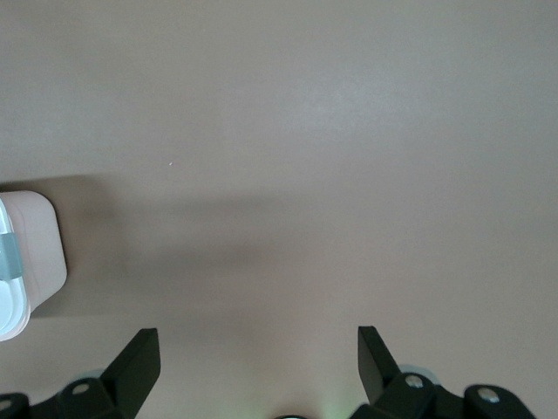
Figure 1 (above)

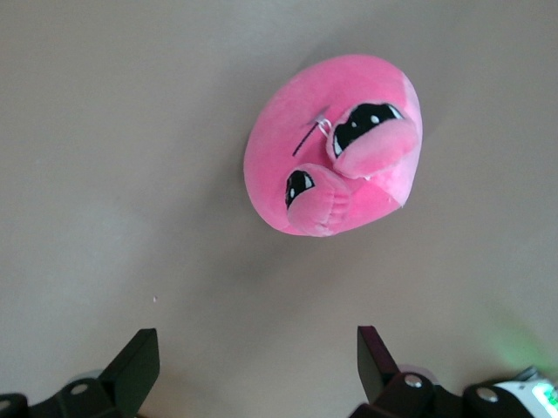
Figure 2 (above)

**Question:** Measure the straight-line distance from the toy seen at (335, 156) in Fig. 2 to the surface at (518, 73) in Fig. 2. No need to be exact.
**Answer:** Approximately 288 mm.

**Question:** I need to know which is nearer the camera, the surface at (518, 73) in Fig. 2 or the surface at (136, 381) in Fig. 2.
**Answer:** That's the surface at (136, 381) in Fig. 2.

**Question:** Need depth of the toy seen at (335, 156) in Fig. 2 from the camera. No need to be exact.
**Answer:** The toy seen at (335, 156) in Fig. 2 sits about 233 mm away.

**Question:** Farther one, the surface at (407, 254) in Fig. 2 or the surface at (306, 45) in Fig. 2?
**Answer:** Farther: the surface at (407, 254) in Fig. 2

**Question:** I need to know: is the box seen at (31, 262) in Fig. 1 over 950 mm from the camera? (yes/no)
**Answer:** no

